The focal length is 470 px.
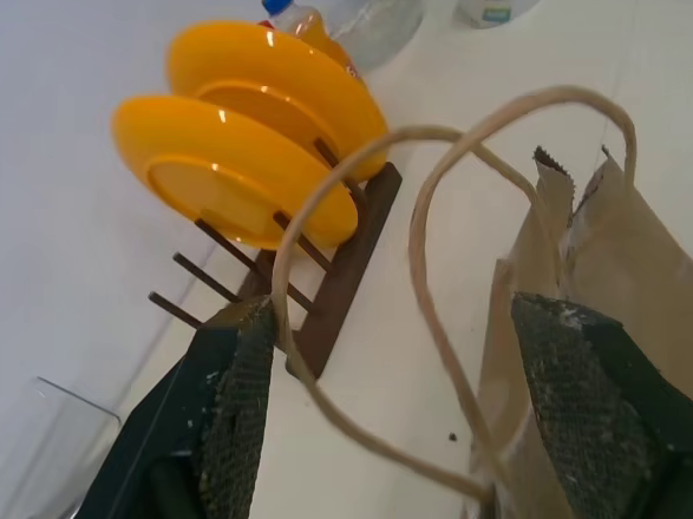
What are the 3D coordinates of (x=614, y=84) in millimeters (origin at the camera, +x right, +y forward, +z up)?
(211, 360, 138)

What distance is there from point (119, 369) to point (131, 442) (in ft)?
1.479

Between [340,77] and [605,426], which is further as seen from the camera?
[340,77]

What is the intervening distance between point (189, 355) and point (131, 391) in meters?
0.454

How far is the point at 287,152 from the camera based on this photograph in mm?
286

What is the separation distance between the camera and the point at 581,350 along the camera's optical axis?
0.074 m

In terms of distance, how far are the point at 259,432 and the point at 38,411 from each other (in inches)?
16.54

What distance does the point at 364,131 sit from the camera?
34.8 centimetres

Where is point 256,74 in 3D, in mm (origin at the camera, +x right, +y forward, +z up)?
(-61, 322, 127)

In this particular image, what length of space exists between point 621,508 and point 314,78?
304 millimetres

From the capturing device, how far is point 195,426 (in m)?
0.062

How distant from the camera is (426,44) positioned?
0.559 m

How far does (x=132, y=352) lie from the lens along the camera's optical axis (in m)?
0.468

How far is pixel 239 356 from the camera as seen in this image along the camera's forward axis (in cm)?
7.4

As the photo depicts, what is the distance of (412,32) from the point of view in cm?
58.5

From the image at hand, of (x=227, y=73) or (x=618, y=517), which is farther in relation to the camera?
(x=227, y=73)

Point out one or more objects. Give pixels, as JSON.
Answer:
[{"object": "looped cord handles", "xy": [418, 232]}]

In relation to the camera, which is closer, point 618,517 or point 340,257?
point 618,517
